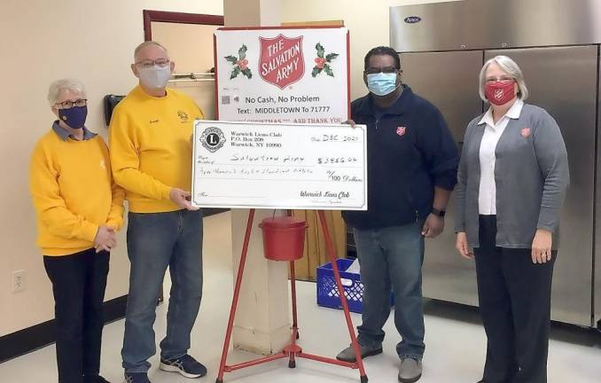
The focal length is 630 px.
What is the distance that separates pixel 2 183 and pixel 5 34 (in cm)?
81

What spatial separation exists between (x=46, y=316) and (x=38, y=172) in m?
1.35

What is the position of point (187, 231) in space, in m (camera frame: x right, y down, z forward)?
(-0.56, 0.20, 3.14)

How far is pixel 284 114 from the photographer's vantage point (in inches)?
121

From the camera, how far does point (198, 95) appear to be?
6.30 meters

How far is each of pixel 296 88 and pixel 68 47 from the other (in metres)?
1.55

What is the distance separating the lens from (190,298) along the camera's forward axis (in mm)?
3266

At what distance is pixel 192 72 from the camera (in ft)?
24.5

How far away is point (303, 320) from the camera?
4.07 m

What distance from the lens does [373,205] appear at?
3.13 metres

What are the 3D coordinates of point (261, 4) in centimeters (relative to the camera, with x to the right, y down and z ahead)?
(-20, -97, 331)

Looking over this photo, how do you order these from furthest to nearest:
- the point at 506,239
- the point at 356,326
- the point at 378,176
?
the point at 356,326
the point at 378,176
the point at 506,239

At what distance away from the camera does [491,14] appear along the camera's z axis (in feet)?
12.0

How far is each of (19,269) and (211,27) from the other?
473cm

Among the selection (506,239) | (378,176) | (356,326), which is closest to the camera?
(506,239)

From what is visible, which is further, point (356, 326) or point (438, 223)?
point (356, 326)

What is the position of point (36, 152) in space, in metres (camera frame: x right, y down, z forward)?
(-1.14, -0.17, 2.74)

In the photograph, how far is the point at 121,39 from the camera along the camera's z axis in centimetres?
409

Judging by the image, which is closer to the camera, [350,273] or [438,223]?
[438,223]

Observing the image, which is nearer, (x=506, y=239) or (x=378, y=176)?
(x=506, y=239)

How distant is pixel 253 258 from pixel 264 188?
0.71m

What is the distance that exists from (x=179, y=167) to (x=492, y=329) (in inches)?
63.8

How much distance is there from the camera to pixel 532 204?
2.60m
